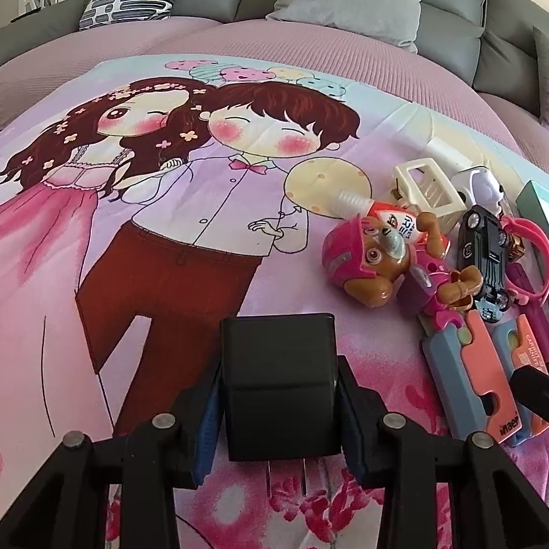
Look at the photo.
With only leftward moves allowed in the camera's view, which of the black block-shaped plug-in charger or the black toy car should be moved to close the gap between them? Format: JSON
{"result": "the black toy car"}
If this photo were converted to a disparity image with closer points shown lighter, which would be darker, the black block-shaped plug-in charger or the black toy car? Format: JSON
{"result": "the black toy car"}
Suppose a depth sensor's output is colored so far things are bright and near things are dark. Which of the black toy car or the black block-shaped plug-in charger shows up darker? Format: JSON
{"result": "the black block-shaped plug-in charger"}
Should a gripper that must stay clear of the black block-shaped plug-in charger avoid moving left from the black toy car, as seen by the camera? Format: JSON
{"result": "yes"}
